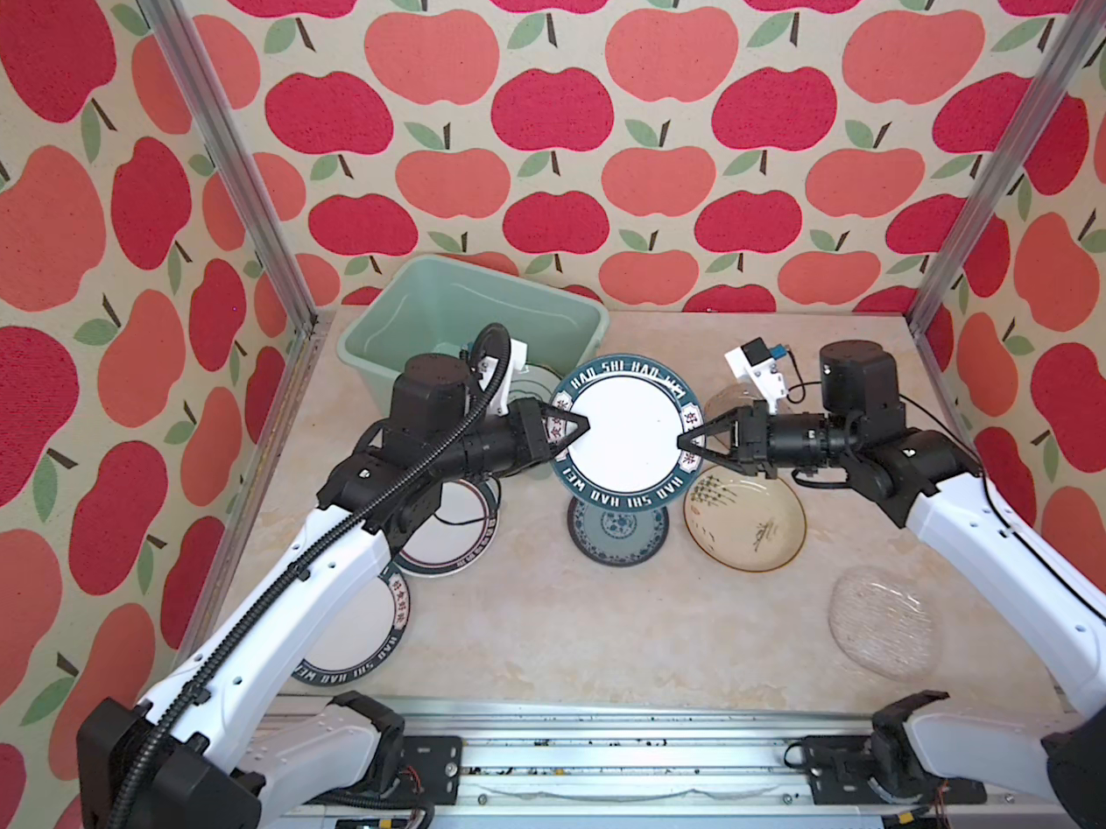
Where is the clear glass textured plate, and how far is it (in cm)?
(887, 623), 87.0 cm
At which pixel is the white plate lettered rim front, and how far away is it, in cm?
(374, 627), 84.6 cm
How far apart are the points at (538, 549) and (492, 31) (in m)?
0.734
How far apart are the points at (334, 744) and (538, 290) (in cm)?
65.5
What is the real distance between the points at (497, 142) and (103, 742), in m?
0.866
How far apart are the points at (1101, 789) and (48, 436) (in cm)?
95.0
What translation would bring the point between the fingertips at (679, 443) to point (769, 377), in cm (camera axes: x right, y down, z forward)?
9.5, -7.4, -1.8
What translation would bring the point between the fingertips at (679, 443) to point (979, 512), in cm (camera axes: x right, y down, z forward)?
20.5, 3.3, -20.8
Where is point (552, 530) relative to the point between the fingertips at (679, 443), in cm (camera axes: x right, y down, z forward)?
-15.2, 15.3, 23.2
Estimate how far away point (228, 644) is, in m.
0.434
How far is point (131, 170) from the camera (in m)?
0.783
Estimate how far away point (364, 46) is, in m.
0.896
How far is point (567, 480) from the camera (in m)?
0.683
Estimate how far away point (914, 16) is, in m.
0.871
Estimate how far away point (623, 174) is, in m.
1.053
